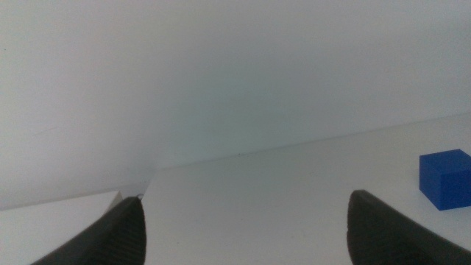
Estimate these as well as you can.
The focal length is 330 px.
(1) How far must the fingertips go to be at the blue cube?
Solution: 36.2 centimeters
